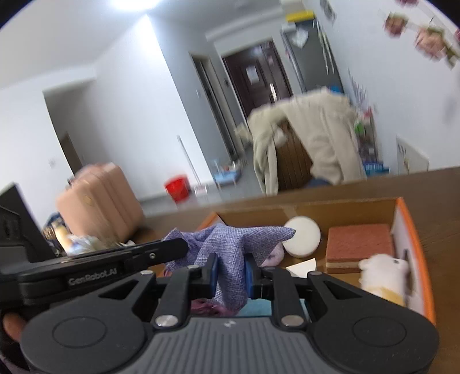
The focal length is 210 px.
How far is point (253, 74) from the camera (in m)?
3.83
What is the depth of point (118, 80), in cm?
242.7
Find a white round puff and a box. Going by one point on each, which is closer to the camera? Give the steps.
White round puff: at (302, 236), depth: about 29.7 cm
Box: at (412, 231), depth: about 18.2 cm
Depths: 18.2 < 29.7
Closer: box
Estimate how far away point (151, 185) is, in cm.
330.6
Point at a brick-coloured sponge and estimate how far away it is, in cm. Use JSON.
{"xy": [358, 244], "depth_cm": 25.5}
